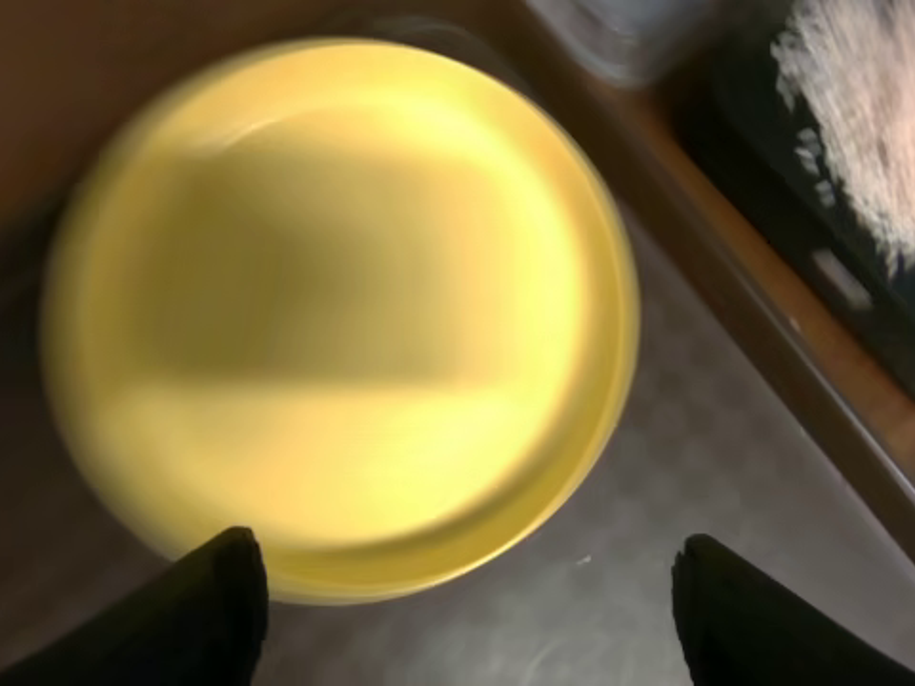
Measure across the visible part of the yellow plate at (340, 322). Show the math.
Real size: about 20.1 cm
Opposite edges: (69, 217), (613, 422)
Size in the image = sqrt((613 - 69)^2 + (422 - 217)^2) = 581 px
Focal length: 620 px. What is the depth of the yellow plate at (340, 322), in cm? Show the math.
Distance from the camera = focal length * real size / size in the image = 620 * 20.1 / 581 = 21.4 cm
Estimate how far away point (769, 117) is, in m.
0.244
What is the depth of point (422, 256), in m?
0.223
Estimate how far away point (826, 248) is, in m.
0.211
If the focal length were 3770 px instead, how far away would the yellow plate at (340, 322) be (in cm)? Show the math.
Distance from the camera = focal length * real size / size in the image = 3770 * 20.1 / 581 = 130.4 cm
